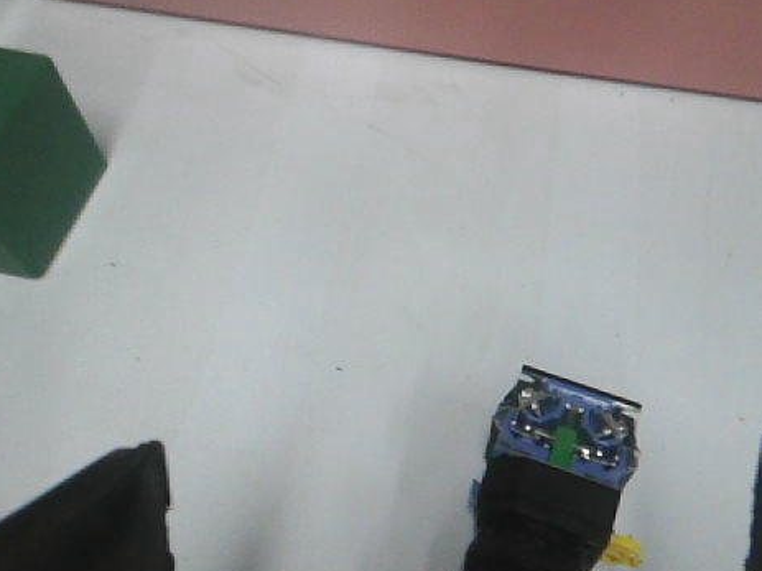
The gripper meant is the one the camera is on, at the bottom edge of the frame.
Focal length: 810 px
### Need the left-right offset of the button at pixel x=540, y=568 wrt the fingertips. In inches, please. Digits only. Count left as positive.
-0.8

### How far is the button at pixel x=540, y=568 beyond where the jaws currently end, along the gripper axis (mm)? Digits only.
54

